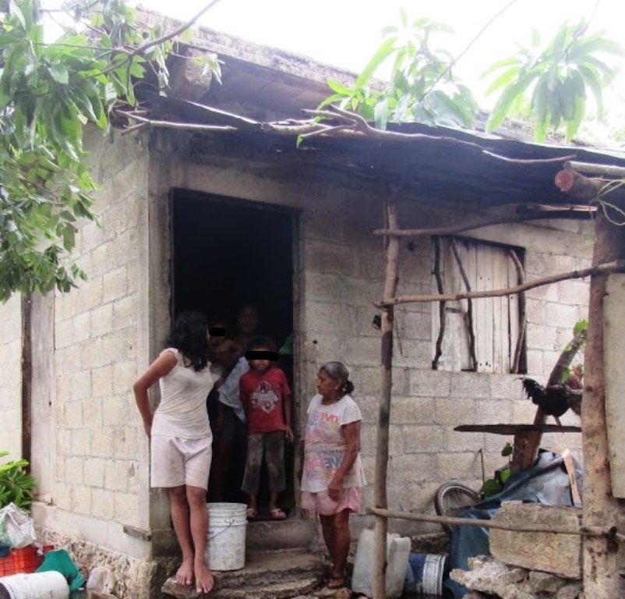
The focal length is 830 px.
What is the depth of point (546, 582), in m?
4.895
